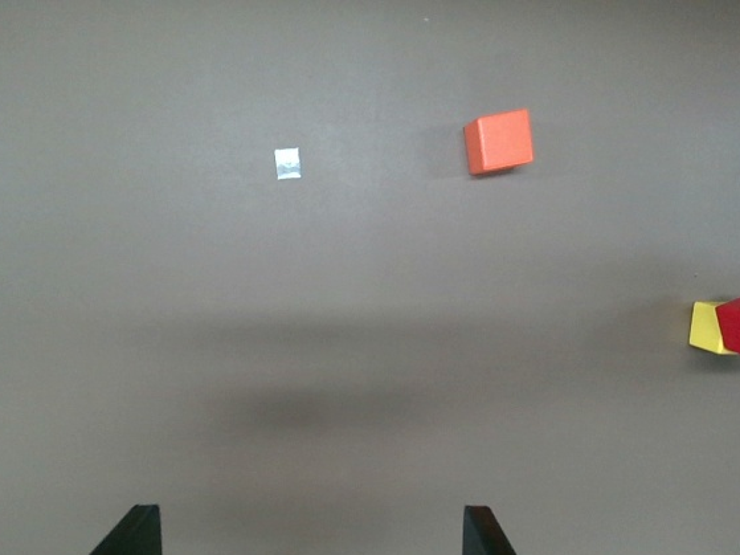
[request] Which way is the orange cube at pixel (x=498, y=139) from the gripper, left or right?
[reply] Right
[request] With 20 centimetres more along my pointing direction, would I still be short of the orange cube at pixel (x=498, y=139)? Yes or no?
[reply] Yes
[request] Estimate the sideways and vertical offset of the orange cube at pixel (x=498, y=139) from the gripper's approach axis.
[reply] 15.5 centimetres right; 20.8 centimetres up
